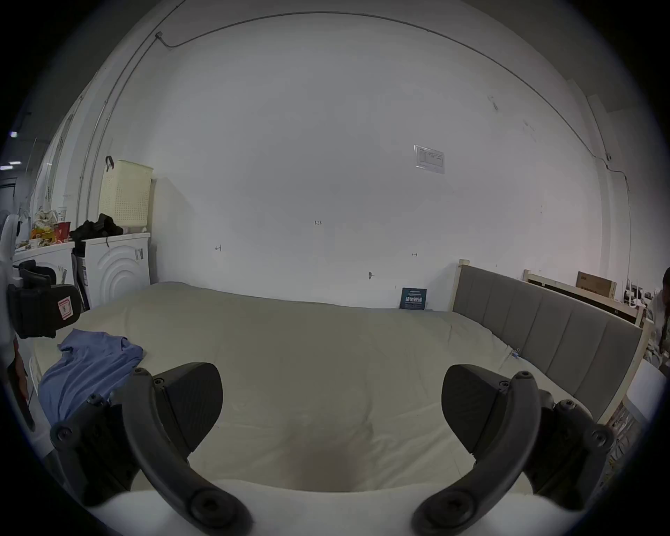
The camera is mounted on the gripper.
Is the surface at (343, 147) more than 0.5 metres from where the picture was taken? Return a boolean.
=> True
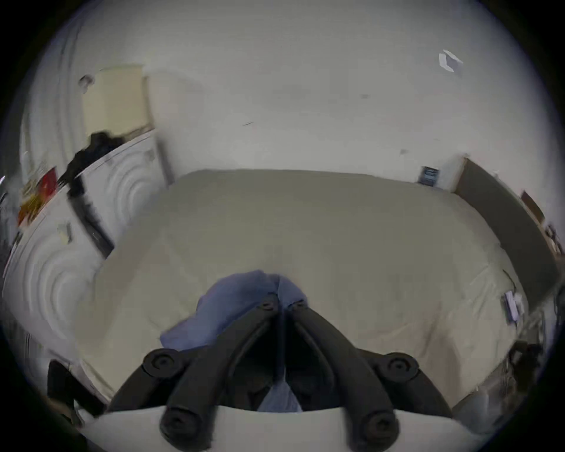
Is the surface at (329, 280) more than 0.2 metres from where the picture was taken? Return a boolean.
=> True
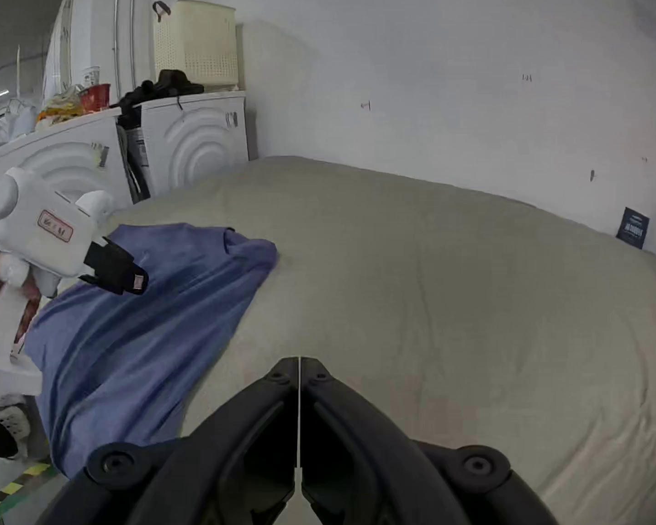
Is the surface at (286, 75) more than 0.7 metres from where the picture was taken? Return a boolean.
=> True
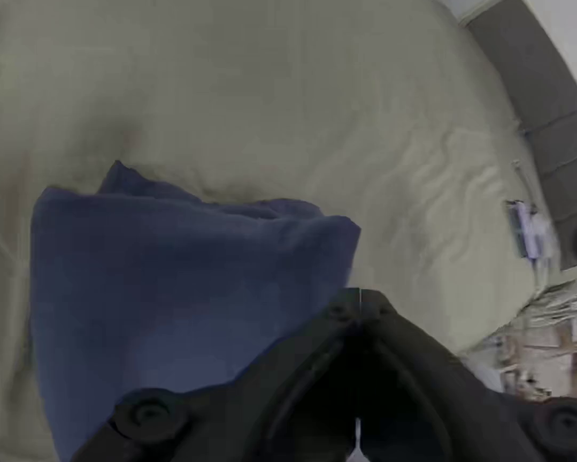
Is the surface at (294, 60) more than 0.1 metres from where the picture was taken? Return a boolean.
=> True
